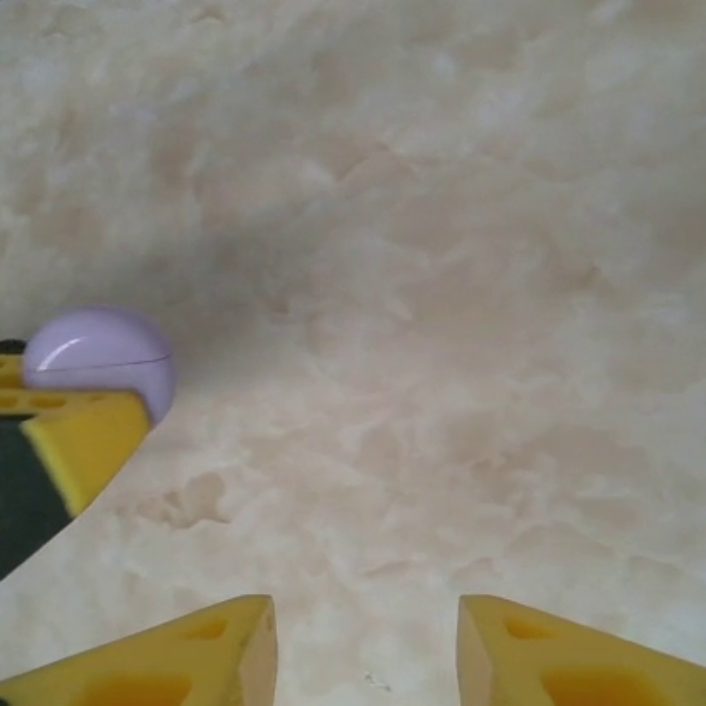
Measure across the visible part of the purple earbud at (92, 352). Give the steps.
Physical size ≈ 4.5 cm
Opposite edges: (35, 335), (175, 378)
Size in pixels = √((175 - 35)² + (378 - 335)²) = 146 px
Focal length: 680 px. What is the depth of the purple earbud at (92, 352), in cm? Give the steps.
Depth = focal length × physical size / size in pixels = 680 × 4.5 / 146 = 21.0 cm
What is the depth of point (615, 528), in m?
0.258
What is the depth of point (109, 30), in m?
0.481
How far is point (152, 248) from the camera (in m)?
0.409
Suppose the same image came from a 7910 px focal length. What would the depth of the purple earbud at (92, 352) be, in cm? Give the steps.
Depth = focal length × physical size / size in pixels = 7910 × 4.5 / 146 = 243.8 cm
